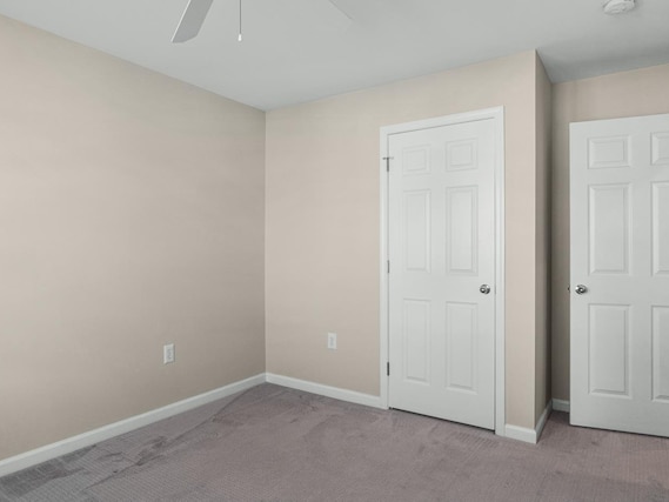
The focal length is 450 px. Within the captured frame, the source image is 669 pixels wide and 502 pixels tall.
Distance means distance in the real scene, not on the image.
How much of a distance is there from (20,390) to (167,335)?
955 millimetres

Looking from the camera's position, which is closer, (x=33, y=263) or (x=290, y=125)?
(x=33, y=263)

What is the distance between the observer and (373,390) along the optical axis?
3.48 m

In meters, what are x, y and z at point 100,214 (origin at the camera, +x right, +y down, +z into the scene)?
(-1.46, -0.23, 2.76)

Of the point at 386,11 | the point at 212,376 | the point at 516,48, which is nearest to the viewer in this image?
the point at 386,11

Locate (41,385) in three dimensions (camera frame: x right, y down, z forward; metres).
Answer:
(-1.65, 0.75, 2.47)

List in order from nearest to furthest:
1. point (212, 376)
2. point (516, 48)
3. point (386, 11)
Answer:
point (386, 11) < point (516, 48) < point (212, 376)

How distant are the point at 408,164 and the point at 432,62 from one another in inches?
27.2

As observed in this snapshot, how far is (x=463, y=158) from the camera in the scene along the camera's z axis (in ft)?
10.2

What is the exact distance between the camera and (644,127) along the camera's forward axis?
9.71ft

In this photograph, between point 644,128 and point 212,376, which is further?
point 212,376

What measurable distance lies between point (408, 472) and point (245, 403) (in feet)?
4.89

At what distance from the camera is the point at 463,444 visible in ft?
9.17

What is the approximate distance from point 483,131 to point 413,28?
855 millimetres

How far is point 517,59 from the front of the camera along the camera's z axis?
2909 millimetres

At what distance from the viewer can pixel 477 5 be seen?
2327 millimetres

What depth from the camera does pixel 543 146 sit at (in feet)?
10.2

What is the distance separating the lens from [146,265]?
303cm

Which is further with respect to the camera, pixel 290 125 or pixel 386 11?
pixel 290 125

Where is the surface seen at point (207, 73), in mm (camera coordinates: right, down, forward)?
(-897, -1252, 3138)

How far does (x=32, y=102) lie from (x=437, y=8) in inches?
89.0

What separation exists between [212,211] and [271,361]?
145 cm

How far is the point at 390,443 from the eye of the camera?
281 cm
